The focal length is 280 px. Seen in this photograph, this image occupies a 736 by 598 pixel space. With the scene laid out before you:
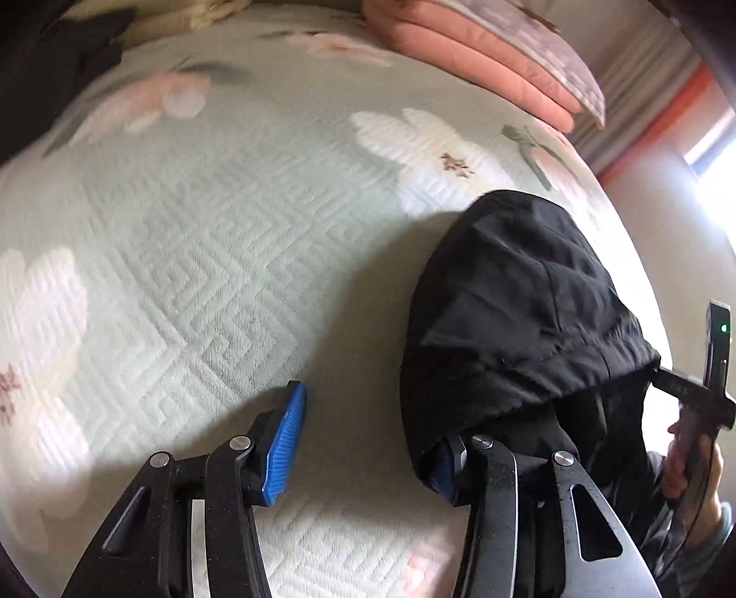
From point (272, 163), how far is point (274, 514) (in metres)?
0.23

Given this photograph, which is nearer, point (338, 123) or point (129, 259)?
point (129, 259)

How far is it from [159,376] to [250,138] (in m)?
0.19

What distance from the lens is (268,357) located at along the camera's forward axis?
0.14 metres

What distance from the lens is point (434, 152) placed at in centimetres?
25.9

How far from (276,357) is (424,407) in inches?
3.15

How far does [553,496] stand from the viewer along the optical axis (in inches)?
1.96

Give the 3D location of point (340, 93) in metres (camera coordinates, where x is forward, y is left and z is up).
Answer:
(0.258, 0.025, 0.252)

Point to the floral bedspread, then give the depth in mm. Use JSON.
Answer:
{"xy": [221, 258], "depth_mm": 148}

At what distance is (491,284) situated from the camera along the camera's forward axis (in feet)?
0.35

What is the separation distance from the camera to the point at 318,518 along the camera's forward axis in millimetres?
114

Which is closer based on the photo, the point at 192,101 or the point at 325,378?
the point at 325,378

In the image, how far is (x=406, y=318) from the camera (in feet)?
0.56

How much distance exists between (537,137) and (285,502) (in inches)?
28.45

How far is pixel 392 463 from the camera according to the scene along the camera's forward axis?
5.34 inches

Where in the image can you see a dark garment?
(42,59)

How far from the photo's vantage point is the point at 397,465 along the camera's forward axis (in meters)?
0.14

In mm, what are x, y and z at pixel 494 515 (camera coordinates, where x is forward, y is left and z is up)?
(46, -30, -46)

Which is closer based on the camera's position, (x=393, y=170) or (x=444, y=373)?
(x=444, y=373)
